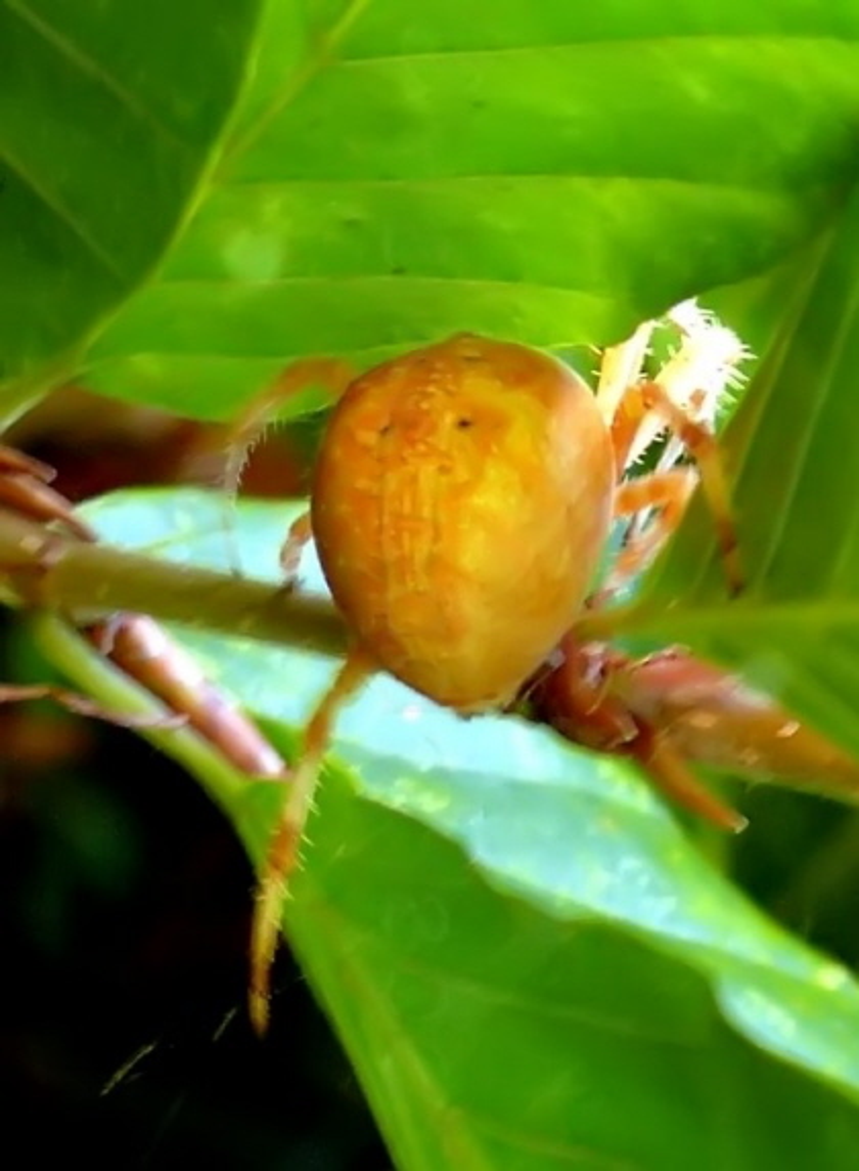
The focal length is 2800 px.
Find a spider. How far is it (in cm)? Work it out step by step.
Location: (487, 537)
Endpoints: (254, 1022), (702, 316)
Size in pixels = √((702 − 254)² + (1022 − 316)²) = 836 px
Real size ≈ 2.5 cm
Depth = focal length × real size ÷ size in pixels = 2800 × 2.5 ÷ 836 = 8.4 cm
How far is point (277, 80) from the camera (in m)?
0.090
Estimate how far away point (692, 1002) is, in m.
0.096
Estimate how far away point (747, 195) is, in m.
0.092
